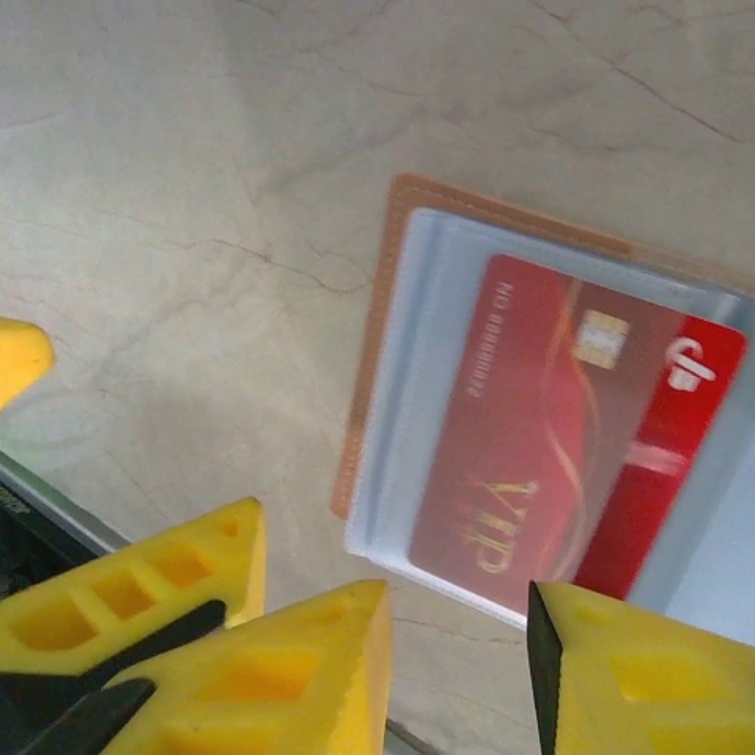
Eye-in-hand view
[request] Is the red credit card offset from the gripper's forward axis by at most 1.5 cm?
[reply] No
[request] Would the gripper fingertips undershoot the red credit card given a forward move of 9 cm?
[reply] No
